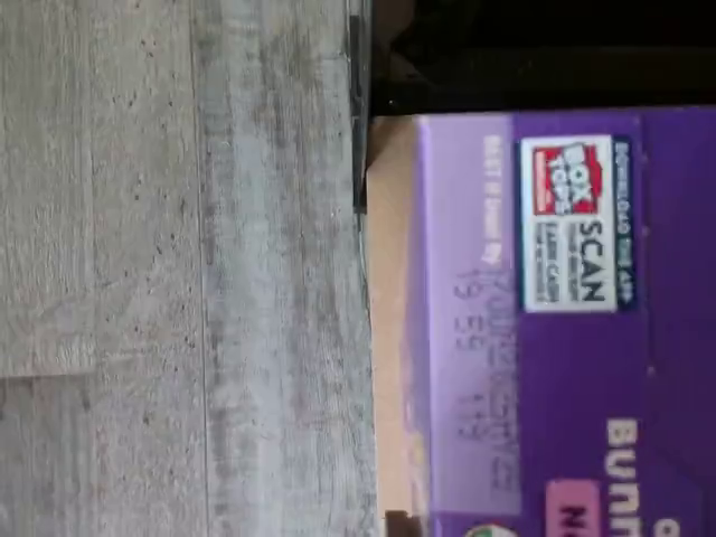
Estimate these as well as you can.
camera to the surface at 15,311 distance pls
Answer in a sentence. The depth is 0.363 meters.
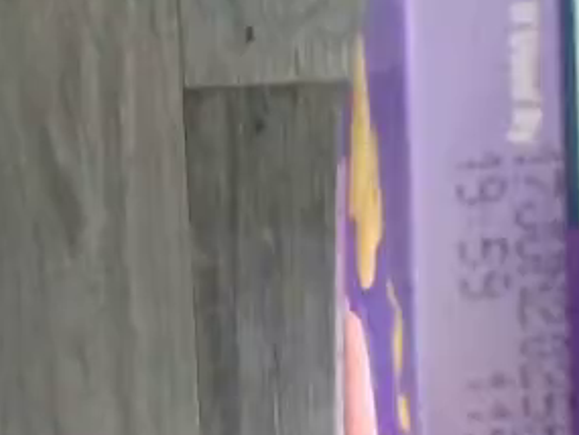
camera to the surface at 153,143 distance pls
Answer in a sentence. The depth is 0.558 meters.
